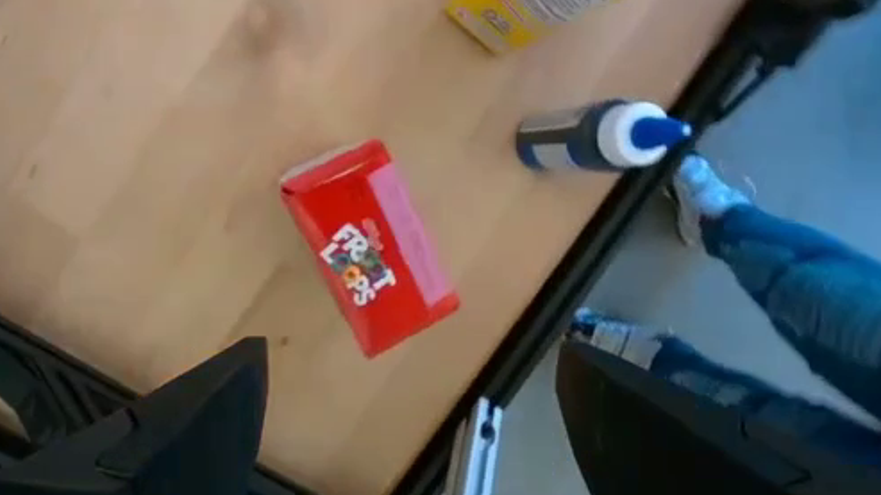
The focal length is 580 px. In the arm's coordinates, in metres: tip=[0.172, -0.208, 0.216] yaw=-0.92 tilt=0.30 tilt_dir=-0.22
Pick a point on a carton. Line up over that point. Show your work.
Carton: at (369, 249)
Spot straight below the gripper: (320, 272)
Offset right in the image ≈ 0.017 m
Offset up in the image ≈ 0.009 m
Image right, in the arm's axes = (cos(yaw), sin(yaw)) = (cos(-0.92), sin(-0.92)) = (0.606, -0.796)
Image up, in the arm's axes = (-sin(yaw), cos(yaw)) = (0.796, 0.606)
Move = offset right · image right + offset up · image up = 0.017 · (0.606, -0.796) + 0.009 · (0.796, 0.606) = (0.017, -0.008) m
Target = tip + move = (0.172, -0.208) + (0.017, -0.008) = (0.189, -0.216) m
Length of the move = √(0.017² + (-0.008)²) = 0.019 m
Already lined up (within 0.02 m)? 0.019 < 0.02, so yes
